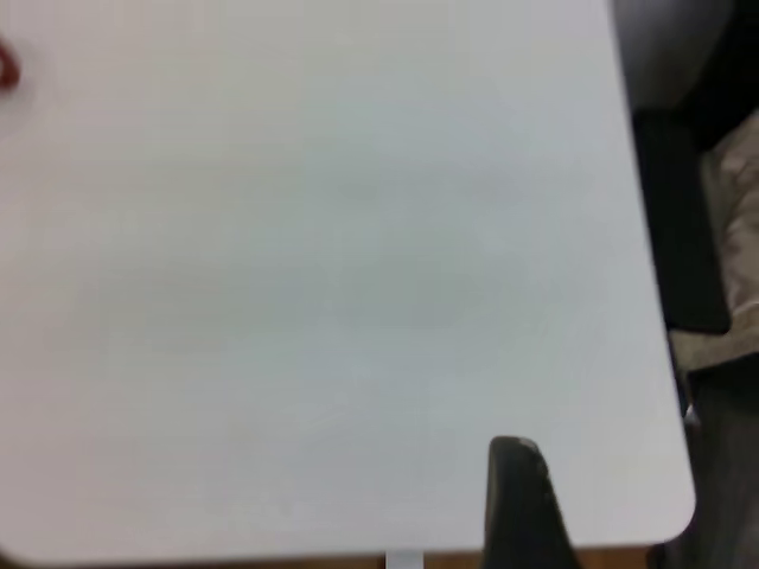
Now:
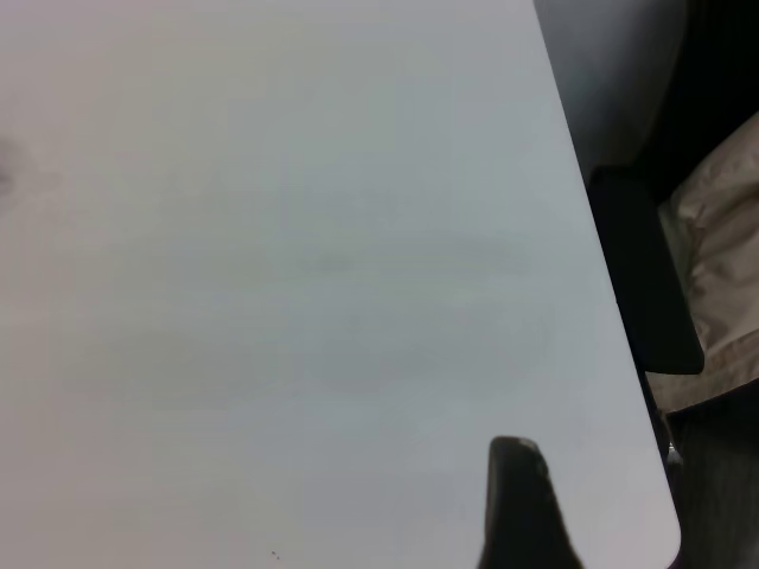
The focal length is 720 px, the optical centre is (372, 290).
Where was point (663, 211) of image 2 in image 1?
[706, 162]
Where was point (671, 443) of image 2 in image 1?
[690, 404]
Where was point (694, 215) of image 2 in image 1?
[738, 168]
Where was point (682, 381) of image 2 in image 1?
[704, 337]
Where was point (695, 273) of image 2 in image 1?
[732, 228]
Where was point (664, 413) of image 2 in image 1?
[685, 370]
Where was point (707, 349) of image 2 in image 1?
[735, 308]
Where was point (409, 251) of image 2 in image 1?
[438, 190]
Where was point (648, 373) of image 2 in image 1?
[671, 330]
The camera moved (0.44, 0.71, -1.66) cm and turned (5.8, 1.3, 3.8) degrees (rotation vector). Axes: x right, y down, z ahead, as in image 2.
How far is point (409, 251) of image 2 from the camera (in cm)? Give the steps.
Same point in image 1: (438, 190)
Lens distortion: small
Corrected for the turn = (438, 190) rotated by (-5.8, -1.3, -3.8) degrees = (417, 260)
Parallax in y = 260 − 251 = 9 px, too small to triangulate
Estimated depth ≈ 54.4 cm
